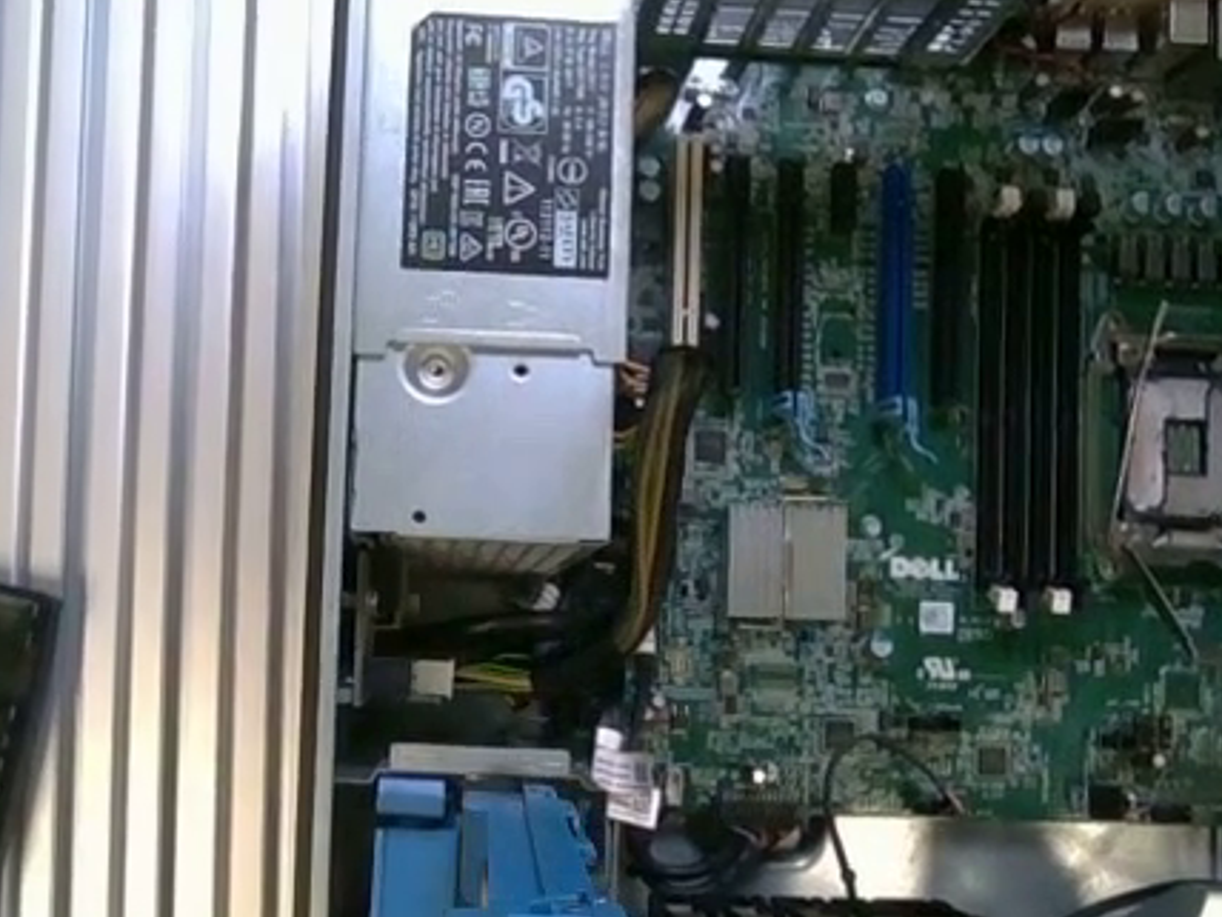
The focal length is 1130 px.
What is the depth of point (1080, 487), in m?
0.415
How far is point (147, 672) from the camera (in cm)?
43.0
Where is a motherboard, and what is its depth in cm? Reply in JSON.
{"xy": [1032, 484], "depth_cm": 41.4}
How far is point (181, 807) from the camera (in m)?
0.430
